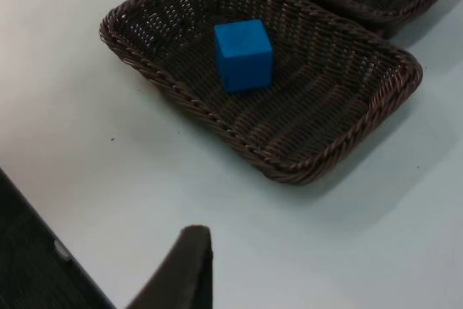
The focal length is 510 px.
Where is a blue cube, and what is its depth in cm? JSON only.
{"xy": [243, 53], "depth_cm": 49.5}
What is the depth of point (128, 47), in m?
0.505
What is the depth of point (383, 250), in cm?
42.7
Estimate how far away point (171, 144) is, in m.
0.506
